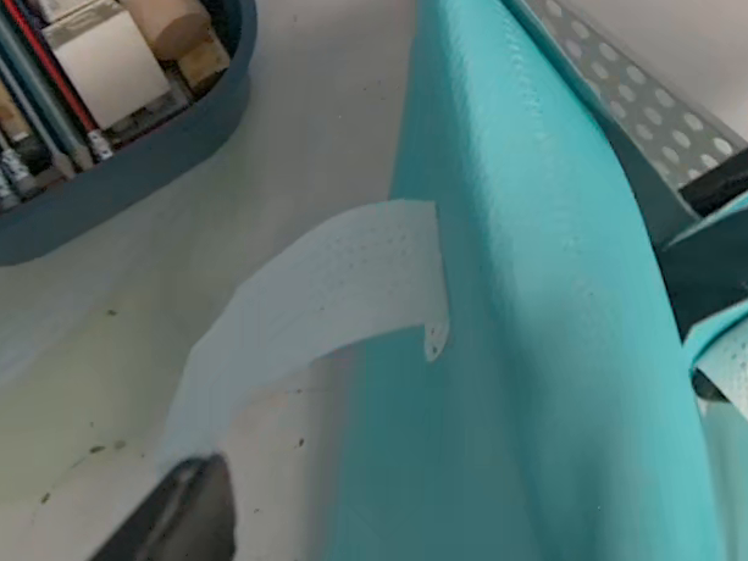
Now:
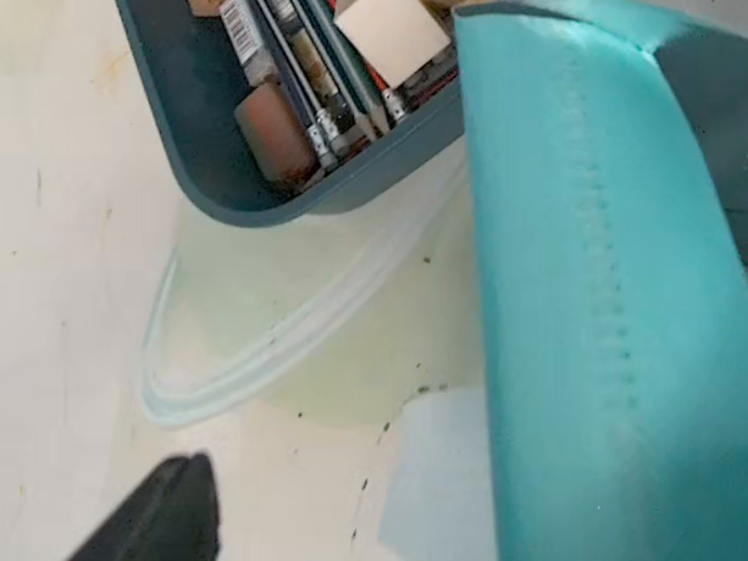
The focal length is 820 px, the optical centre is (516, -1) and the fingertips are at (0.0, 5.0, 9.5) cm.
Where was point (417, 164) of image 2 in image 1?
[116, 208]
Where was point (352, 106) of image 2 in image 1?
[49, 146]
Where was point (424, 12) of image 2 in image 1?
[149, 57]
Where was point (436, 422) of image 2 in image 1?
[115, 479]
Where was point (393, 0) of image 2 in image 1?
[118, 40]
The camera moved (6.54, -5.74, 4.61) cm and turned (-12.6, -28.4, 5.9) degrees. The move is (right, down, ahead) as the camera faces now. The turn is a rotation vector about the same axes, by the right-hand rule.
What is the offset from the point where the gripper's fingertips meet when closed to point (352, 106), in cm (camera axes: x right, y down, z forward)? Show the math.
In image 1: (49, 146)
Lens distortion: small
Without the rotation = (49, 146) rotated by (12.6, 28.4, -5.9) degrees = (508, -25)
Shift in x = 508 − 352 = 156 px
Pixels from centre = 508 − 516 = -8 px
Depth = (focal length × move right − pixels from centre × move ahead) ÷ shift = (820 × 6.54 − (-8) × 4.61) ÷ 156 = (5362.8 − (-36.88)) ÷ 156 = 5399.68 ÷ 156 = 34.6 cm
Right of the camera ≈ -6.9 cm
Down from the camera ≈ 4.2 cm
Offset = (right, down, depth) − fingertips = (-6.9, 4.2, 34.6) − (0.0, 5.0, 9.5) = (-6.9, -0.8, 25.1) cm
Is that point where the fingertips would close? no
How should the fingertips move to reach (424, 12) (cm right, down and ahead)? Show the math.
In image 1: (149, 57)
Lens distortion: small
Without the rotation = (149, 57) rotated by (12.6, 28.4, -5.9) degrees = (576, -111)
Shift in x = 576 − 424 = 152 px
Pixels from centre = 576 − 516 = 60 px
Depth = (focal length × move right − pixels from centre × move ahead) ÷ shift = (820 × 6.54 − 60 × 4.61) ÷ 152 = (5362.8 − 276.6) ÷ 152 = 5086.2 ÷ 152 = 33.5 cm
Right of the camera = (x − centre x) × depth ÷ focal length = (424 − 516) × 33.5 ÷ 820 = -3.8 cm
Down from the camera = (y − centre y) × depth ÷ focal length = (12 − (-1)) × 33.5 ÷ 820 = 0.5 cm
Offset = (right, down, depth) − fingertips = (-3.8, 0.5, 33.5) − (0.0, 5.0, 9.5) = (-3.8, -4.5, 24.0) cm
Is that point where the fingertips would close? no
